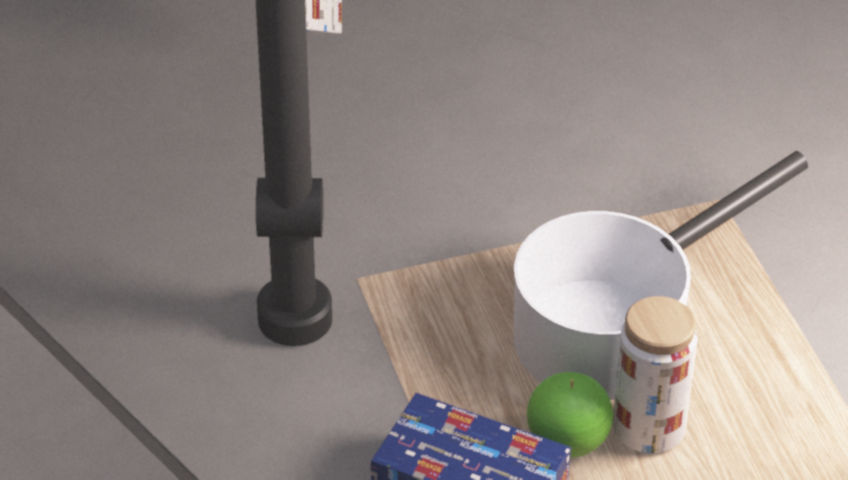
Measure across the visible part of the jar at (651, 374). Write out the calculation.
Physical size: about 6.9 cm
Edge pixels: (617, 370), (691, 379)
Size in pixels = sqrt((691 - 617)^2 + (379 - 370)^2) = 75 px
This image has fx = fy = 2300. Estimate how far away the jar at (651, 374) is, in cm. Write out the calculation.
Depth = focal length * physical size / size in pixels = 2300 * 6.9 / 75 = 211.6 cm
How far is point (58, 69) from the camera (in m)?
2.589
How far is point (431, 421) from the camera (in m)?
2.124
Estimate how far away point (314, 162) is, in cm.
247.7
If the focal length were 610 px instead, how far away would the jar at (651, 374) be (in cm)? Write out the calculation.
Depth = focal length * physical size / size in pixels = 610 * 6.9 / 75 = 56.1 cm
